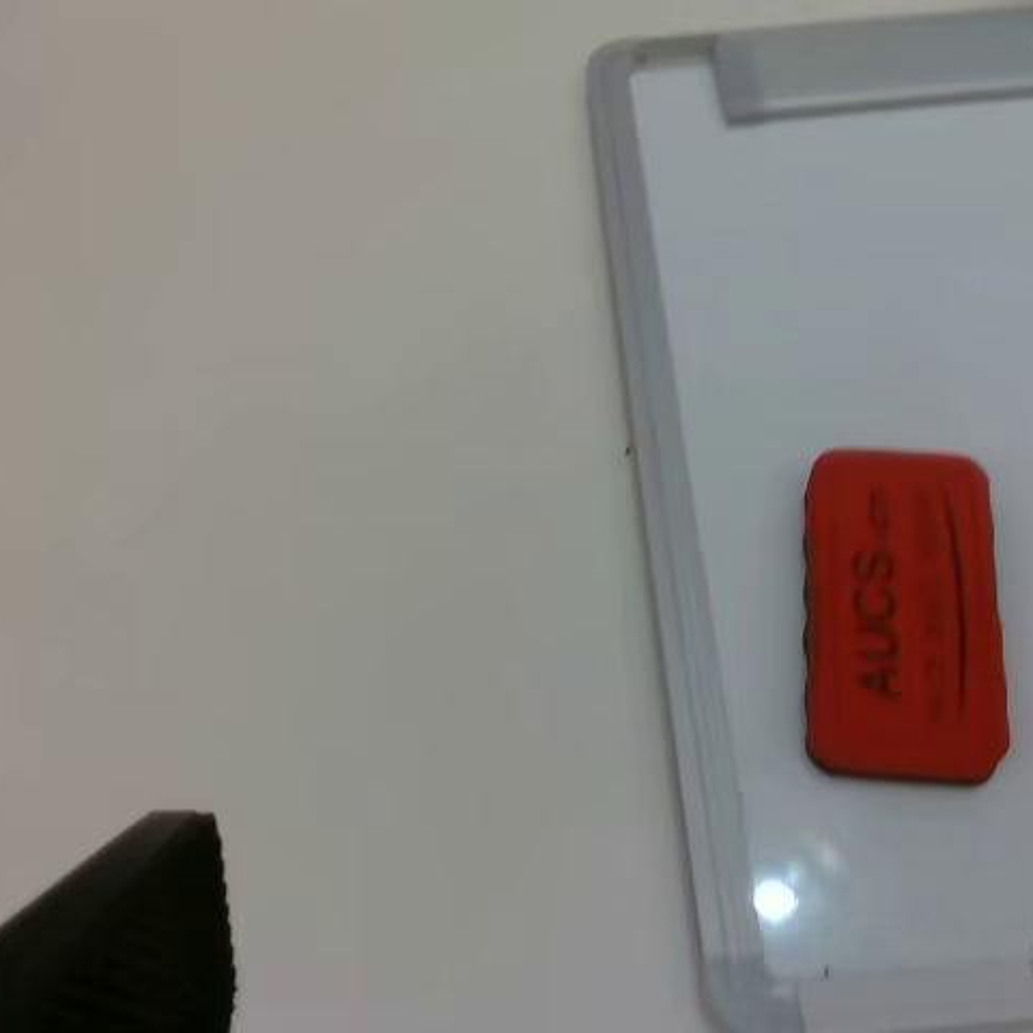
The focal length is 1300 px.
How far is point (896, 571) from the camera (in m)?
0.329
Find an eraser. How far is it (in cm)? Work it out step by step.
Position in the image: (904, 633)
Endpoints: (907, 453), (907, 777)
Size in the image = 777 − 453 = 324 px
Actual size ≈ 8.4 cm
Depth = focal length × actual size / size in the image = 1300 × 8.4 / 324 = 33.7 cm
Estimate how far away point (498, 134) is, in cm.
41.4
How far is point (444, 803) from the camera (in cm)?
32.6
